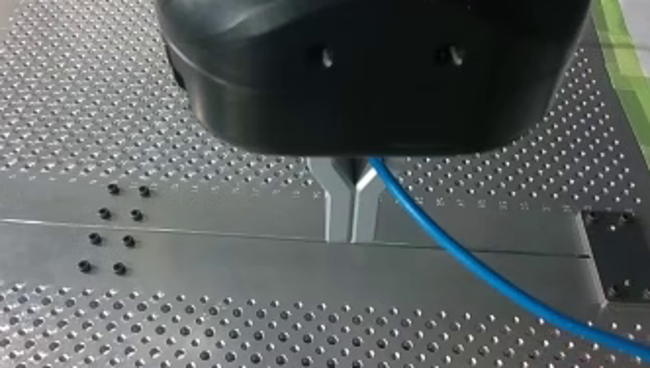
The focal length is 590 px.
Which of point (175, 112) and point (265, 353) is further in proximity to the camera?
point (175, 112)

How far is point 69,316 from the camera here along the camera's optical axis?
0.484 meters

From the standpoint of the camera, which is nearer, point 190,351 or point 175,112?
point 190,351

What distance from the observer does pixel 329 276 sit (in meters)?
0.521

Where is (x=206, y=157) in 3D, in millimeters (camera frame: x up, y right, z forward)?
(27, -123, 613)

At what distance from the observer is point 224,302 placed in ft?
1.637

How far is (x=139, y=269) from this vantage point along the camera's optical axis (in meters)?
0.518

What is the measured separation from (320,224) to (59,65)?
386 millimetres

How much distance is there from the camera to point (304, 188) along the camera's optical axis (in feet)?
1.937

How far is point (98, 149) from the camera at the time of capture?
616 mm

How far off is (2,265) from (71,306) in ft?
0.267

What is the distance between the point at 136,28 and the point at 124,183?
26.5cm

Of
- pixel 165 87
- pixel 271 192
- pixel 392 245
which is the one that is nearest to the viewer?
pixel 392 245

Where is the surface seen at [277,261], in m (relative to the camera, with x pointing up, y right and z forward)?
(-0.069, -0.043, 0.529)

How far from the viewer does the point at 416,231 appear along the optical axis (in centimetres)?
56.0

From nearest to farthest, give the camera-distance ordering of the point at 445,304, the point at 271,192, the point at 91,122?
1. the point at 445,304
2. the point at 271,192
3. the point at 91,122

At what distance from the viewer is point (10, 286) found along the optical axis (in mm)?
500

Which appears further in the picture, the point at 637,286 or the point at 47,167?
the point at 47,167

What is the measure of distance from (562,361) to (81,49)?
2.055ft

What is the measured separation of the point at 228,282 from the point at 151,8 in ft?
1.456

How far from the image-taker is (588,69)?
0.735 metres

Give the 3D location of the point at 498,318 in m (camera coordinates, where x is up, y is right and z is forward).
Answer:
(-0.112, 0.145, 0.500)

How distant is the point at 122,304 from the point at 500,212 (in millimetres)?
358
